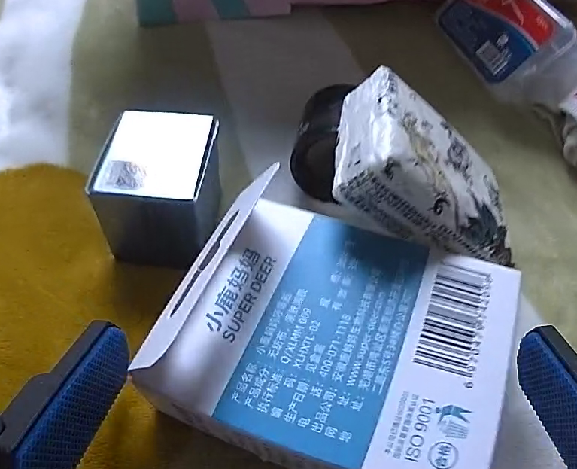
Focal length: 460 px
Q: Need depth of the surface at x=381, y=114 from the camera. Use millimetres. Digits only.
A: 120
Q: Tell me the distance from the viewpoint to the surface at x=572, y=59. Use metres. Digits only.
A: 0.175
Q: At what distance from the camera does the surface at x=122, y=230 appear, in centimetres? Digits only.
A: 13.9
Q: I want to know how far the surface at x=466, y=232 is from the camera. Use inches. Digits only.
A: 4.8
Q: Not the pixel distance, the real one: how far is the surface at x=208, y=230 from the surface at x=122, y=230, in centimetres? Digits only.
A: 2.8
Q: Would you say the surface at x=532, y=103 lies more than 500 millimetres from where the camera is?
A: No.
